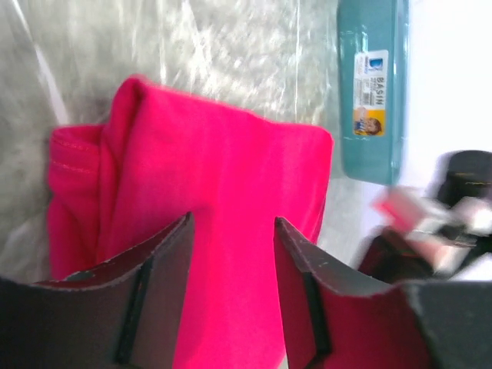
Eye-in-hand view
- Where does the red cloth at pixel (173, 153) sit, left or right, with respect to the gripper?
- Confirmed: left.
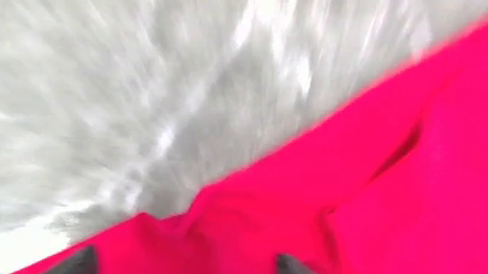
- Where does the red cloth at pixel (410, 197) sit, left or right, with respect to the gripper?
- Confirmed: right.
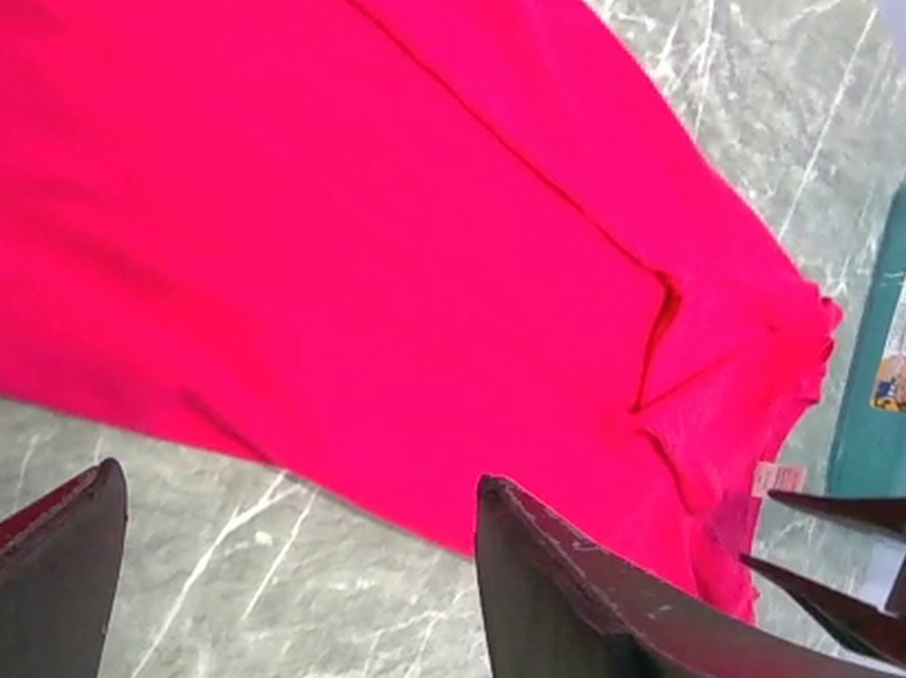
- Where does the red cloth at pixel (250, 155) sit, left or right, with respect to the gripper?
- Confirmed: left.
